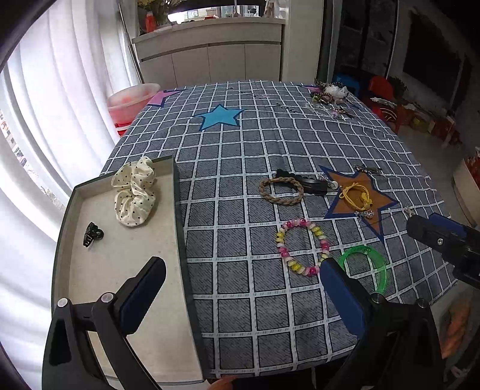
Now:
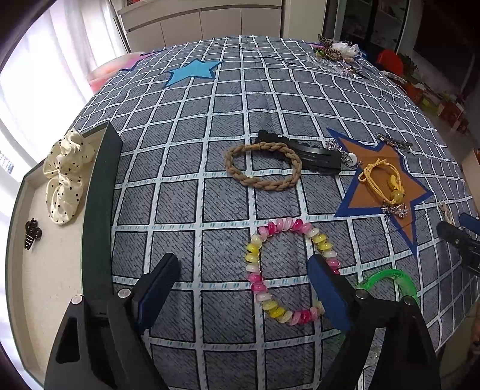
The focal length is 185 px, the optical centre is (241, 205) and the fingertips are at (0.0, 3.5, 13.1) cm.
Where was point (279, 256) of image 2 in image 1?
[294, 239]
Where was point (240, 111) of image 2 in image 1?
[263, 155]
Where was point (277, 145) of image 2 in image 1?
[289, 179]
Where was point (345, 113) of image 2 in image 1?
[332, 153]
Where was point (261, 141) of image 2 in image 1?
[279, 176]
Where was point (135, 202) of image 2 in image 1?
[201, 212]
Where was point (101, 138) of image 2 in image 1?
[171, 167]
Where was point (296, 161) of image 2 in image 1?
[300, 188]
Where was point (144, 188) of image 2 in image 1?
[206, 203]
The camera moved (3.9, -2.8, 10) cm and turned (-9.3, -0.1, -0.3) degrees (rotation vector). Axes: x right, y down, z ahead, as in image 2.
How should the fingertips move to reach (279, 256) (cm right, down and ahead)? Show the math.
In image 1: (294, 239)
Lens distortion: small
Without the rotation = (294, 239) rotated by (9.3, 0.1, 0.3) degrees = (293, 209)
Disparity in y = 209 − 256 = -47 px
Pixels from centre = 209 − 205 = 4 px
Depth = (focal length × move down − pixels from centre × move ahead) / disparity = (185 × (-2.8) − 4 × 10) / (-47) = (-518 − 40) / (-47) = -558 / (-47) = 11.9 cm
Right of the camera = (x − centre x) × depth / focal length = (279 − 241) × 11.9 / 185 = 2.4 cm
Down from the camera = (y − centre y) × depth / focal length = (256 − 205) × 11.9 / 185 = 3.3 cm
Offset = (right, down, depth) − fingertips = (2.4, 3.3, 11.9) − (0.0, 3.5, 13.1) = (2.4, -0.2, -1.2) cm
Between the fingers? maybe
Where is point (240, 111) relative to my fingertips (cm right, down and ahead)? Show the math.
In image 1: (263, 155)
Lens distortion: small
Without the rotation = (263, 155) rotated by (9.3, 0.1, 0.3) degrees = (265, 121)
Disparity in x = 265 − 240 = 25 px
Pixels from centre = 265 − 241 = 24 px
Depth = (focal length × move right − pixels from centre × move ahead) / disparity = (185 × 3.9 − 24 × 10) / 25 = (721.5 − 240) / 25 = 481.5 / 25 = 19.3 cm
Right of the camera ≈ -0.1 cm
Down from the camera ≈ -10.8 cm
Offset = (right, down, depth) − fingertips = (-0.1, -10.8, 19.3) − (0.0, 3.5, 13.1) = (-0.1, -14.3, 6.2) cm
Between the fingers? no
